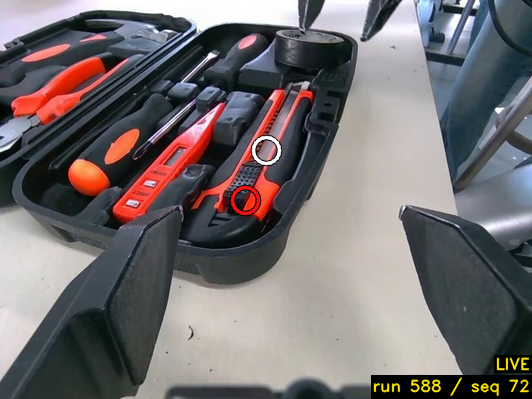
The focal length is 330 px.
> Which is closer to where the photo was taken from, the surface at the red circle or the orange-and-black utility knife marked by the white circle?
The surface at the red circle
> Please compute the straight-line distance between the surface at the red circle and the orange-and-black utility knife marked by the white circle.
Approximately 0.047 m
